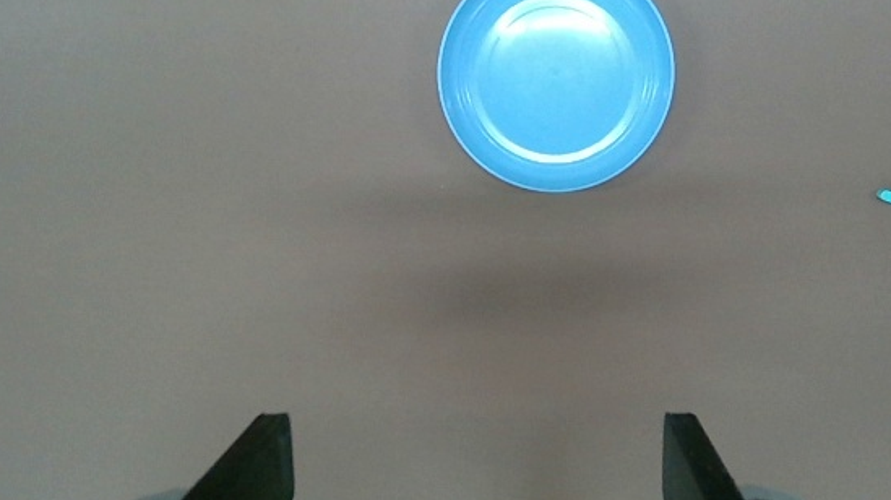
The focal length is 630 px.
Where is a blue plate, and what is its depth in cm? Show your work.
Position in the image: (555, 72)
Edge pixels: (437, 73), (674, 73)
Size in pixels = 674 - 437 = 237 px
Actual size ~ 19.8 cm
Depth = focal length * actual size / size in pixels = 630 * 19.8 / 237 = 52.6 cm
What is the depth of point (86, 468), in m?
0.650
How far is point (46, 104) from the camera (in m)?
0.576
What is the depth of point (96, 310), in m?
0.615
